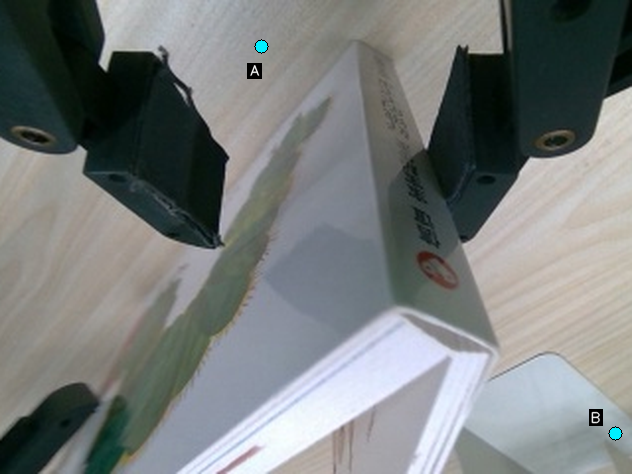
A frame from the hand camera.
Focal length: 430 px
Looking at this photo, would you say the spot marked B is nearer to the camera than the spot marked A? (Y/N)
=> N
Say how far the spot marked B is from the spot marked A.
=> 314 mm or so.
